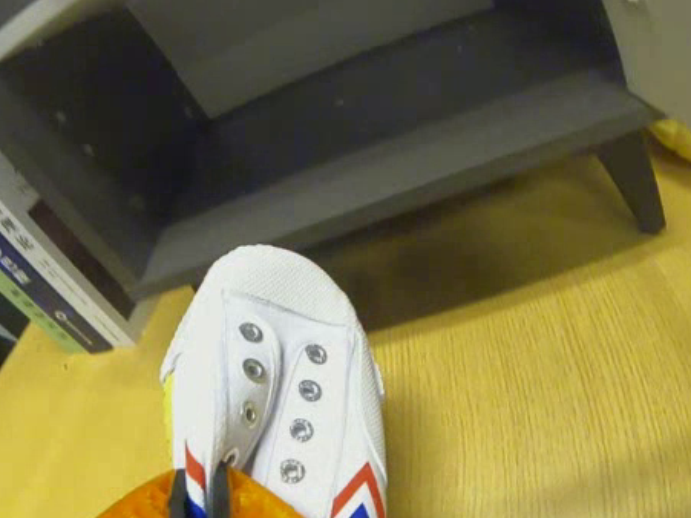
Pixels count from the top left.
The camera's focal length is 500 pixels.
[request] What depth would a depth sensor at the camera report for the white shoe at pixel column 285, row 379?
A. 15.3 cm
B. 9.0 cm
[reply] A. 15.3 cm
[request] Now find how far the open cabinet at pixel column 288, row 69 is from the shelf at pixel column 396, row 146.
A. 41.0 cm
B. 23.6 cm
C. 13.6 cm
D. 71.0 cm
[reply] B. 23.6 cm
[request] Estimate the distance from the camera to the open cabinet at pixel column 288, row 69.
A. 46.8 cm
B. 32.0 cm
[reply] A. 46.8 cm
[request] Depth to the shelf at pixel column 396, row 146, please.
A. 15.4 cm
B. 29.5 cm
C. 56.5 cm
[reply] B. 29.5 cm
